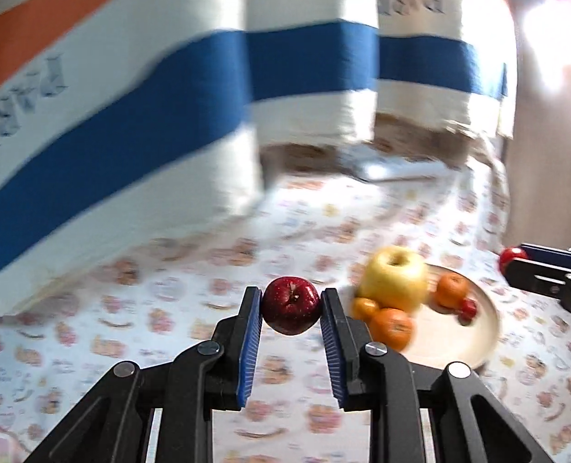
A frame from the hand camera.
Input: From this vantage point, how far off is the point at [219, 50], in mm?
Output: 131 mm.
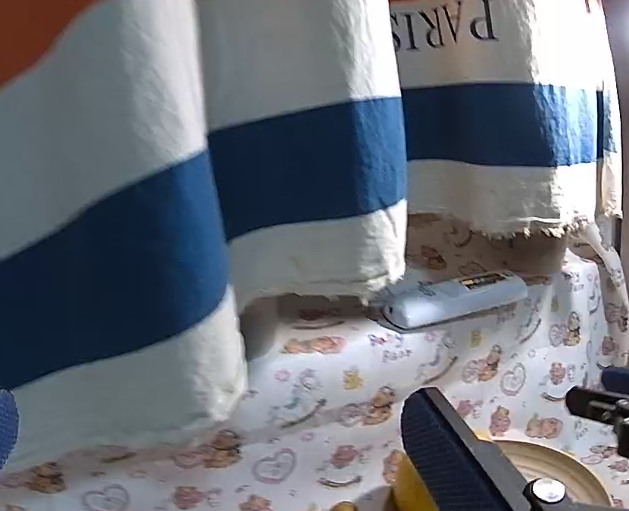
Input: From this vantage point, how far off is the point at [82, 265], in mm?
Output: 183 mm.
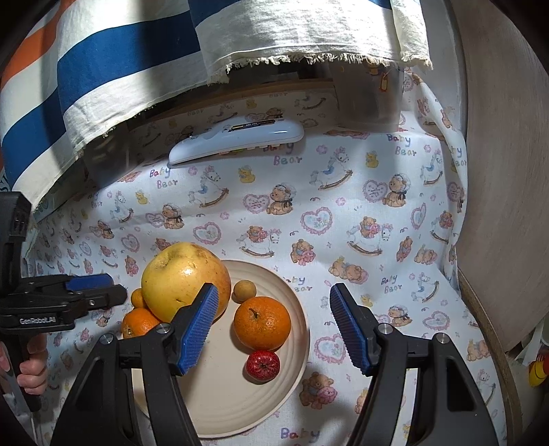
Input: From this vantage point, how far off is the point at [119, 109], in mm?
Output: 132 mm.
